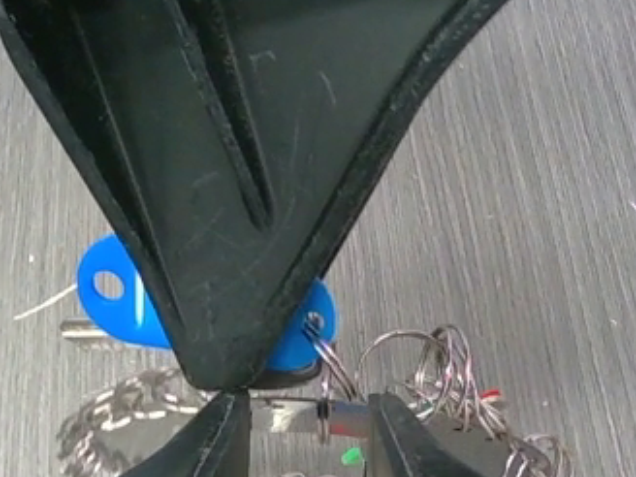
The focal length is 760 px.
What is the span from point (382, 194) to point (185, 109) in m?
0.277

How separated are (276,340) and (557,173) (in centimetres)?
29.9

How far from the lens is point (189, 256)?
0.126 m

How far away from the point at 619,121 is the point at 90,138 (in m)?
0.357

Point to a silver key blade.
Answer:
(313,413)

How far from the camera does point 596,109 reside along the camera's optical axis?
1.355ft

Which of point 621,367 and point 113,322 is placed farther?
point 621,367

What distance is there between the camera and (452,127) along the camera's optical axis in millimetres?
406

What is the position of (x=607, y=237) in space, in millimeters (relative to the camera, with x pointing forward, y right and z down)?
(379, 144, 0)

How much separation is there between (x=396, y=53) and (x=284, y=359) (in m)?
0.059

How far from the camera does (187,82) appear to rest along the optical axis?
0.372 ft

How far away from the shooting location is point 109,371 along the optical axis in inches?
13.51

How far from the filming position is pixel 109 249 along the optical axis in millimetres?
137

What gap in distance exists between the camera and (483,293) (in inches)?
14.33

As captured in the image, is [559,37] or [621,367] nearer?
[621,367]

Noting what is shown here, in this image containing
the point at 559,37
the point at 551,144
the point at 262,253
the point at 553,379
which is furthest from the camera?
the point at 559,37

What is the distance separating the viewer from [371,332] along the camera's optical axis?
0.354m

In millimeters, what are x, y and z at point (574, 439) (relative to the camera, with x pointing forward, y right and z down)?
(333, 115, 90)
